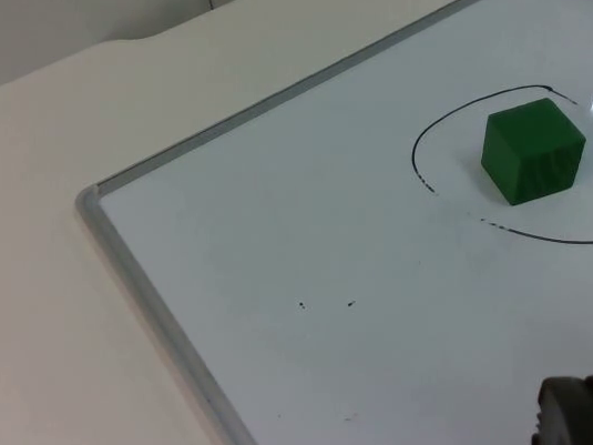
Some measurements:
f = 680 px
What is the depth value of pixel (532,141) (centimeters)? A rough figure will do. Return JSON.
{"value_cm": 47}
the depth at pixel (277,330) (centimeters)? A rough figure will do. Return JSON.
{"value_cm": 45}
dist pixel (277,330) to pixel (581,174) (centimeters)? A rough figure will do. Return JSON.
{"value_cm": 26}
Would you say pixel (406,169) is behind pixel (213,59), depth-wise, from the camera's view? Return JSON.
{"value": false}
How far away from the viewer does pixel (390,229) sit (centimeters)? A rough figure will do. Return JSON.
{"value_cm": 50}
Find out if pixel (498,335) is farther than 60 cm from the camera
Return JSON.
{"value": false}
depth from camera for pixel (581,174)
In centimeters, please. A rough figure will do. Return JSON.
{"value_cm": 51}
